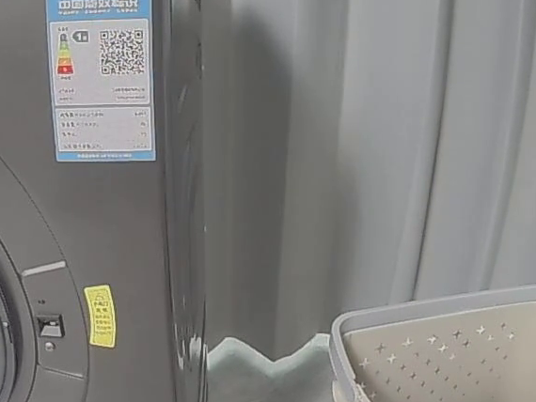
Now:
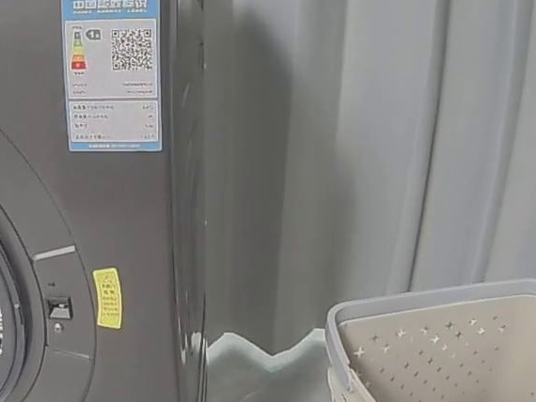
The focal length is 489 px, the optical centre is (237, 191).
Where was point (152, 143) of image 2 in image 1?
[145, 152]
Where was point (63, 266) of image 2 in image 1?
[53, 282]
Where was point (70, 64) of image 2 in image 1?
[57, 68]
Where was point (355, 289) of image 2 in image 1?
[359, 295]
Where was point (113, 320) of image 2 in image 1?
[106, 339]
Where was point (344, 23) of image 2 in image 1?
[346, 22]
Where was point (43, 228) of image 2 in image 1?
[31, 243]
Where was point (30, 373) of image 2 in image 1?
[22, 392]
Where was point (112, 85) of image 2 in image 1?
[101, 91]
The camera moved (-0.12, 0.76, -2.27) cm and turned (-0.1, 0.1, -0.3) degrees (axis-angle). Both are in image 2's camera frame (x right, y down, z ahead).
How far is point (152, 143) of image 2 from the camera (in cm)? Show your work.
In image 1: (145, 152)
Lens distortion: small
With the camera's turn undone = (145, 152) rotated by (0.1, -0.1, 0.3) degrees = (144, 151)
Disparity in x = 144 - 152 = -8 px, too small to triangulate
Estimated depth ~ 34.0 cm
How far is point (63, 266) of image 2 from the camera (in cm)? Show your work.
In image 1: (53, 282)
Lens distortion: too large to triangulate
Estimated depth ~ 37.9 cm
